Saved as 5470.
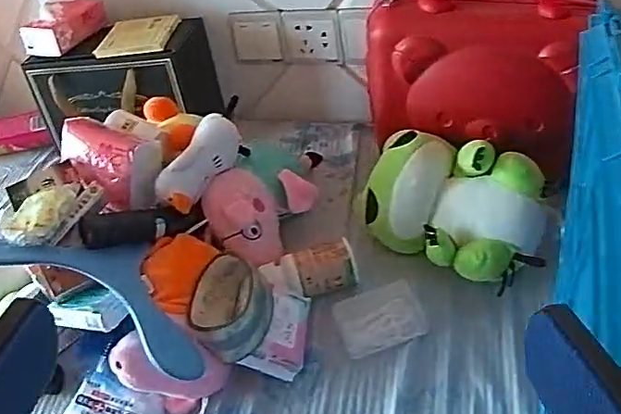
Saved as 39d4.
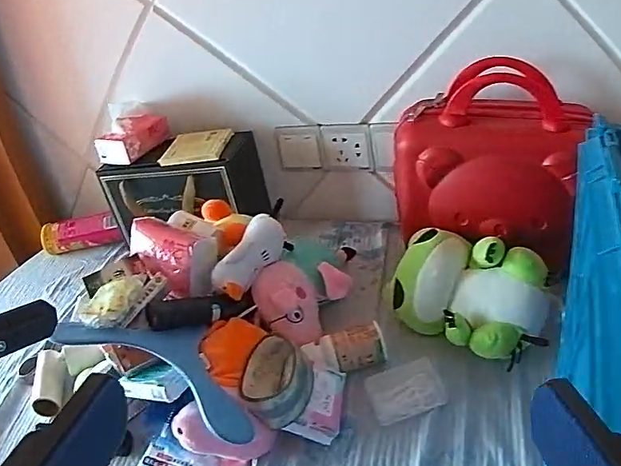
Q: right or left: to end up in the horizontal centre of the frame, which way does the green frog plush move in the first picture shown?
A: left
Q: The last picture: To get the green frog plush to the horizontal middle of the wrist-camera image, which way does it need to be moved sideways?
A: left
